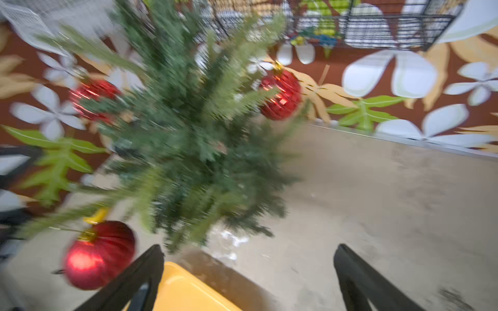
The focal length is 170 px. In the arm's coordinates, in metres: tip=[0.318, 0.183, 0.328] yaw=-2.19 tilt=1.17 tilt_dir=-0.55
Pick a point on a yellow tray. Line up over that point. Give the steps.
Yellow tray: at (183, 290)
Spot straight below the gripper: (275, 296)
Gap right in the picture: about -0.186 m
Gap up in the picture: about 0.008 m
Picture right, in the arm's axes = (cos(yaw), sin(yaw)) = (cos(-2.19), sin(-2.19)) = (-0.580, -0.814)
Picture up, in the arm's axes = (-sin(yaw), cos(yaw)) = (0.814, -0.580)
Move = gap right * picture right + gap up * picture up = -0.186 * (-0.580, -0.814) + 0.008 * (0.814, -0.580) = (0.114, 0.147) m
Target = tip + move = (0.318, 0.183) + (0.114, 0.147) = (0.432, 0.330) m
Distance to move = sqrt(0.114^2 + 0.147^2) = 0.186 m
Lined up before the move (within 0.02 m)? 0.186 >= 0.02, so no
